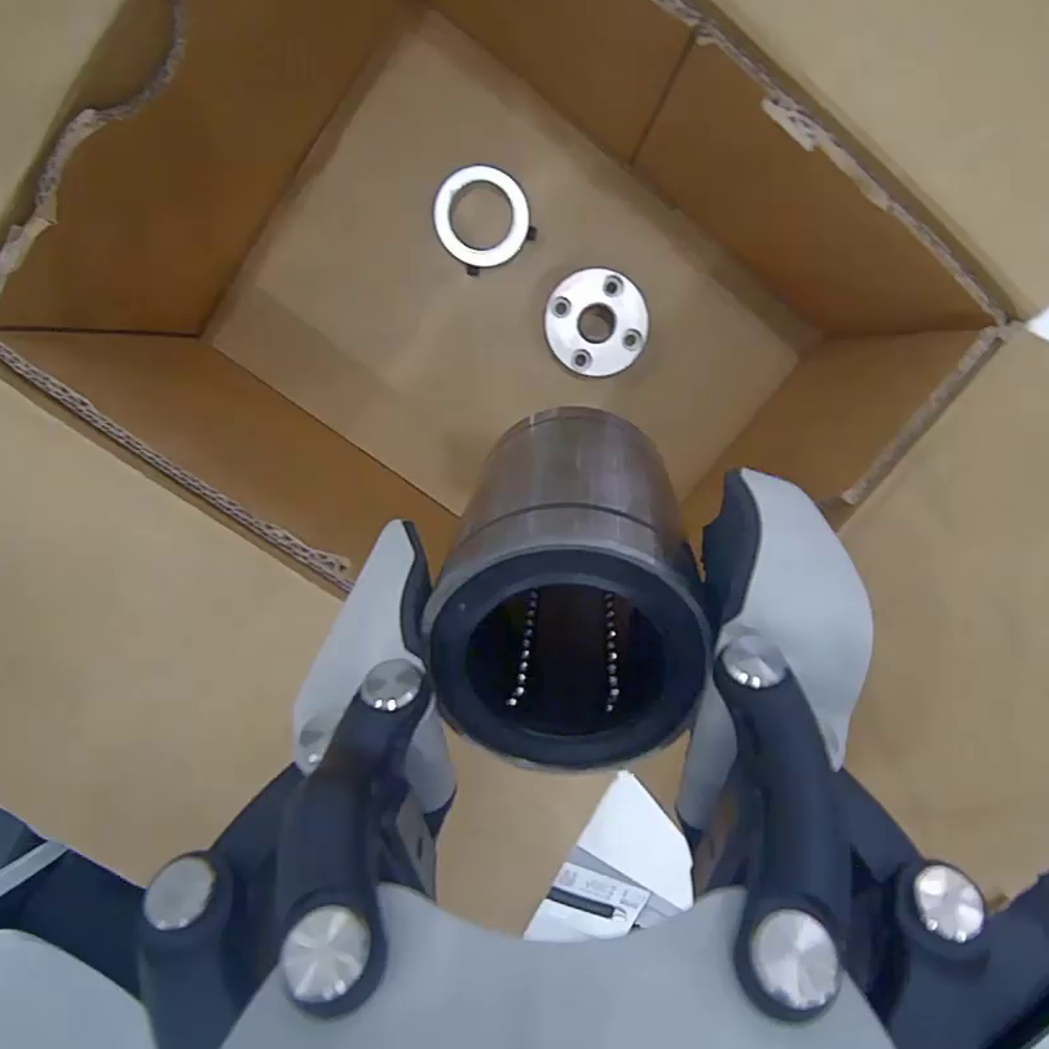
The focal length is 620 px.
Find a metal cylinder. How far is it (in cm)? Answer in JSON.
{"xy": [567, 621], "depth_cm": 12.2}
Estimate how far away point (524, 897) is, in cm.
24.9
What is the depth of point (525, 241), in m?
0.342
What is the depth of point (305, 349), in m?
0.351
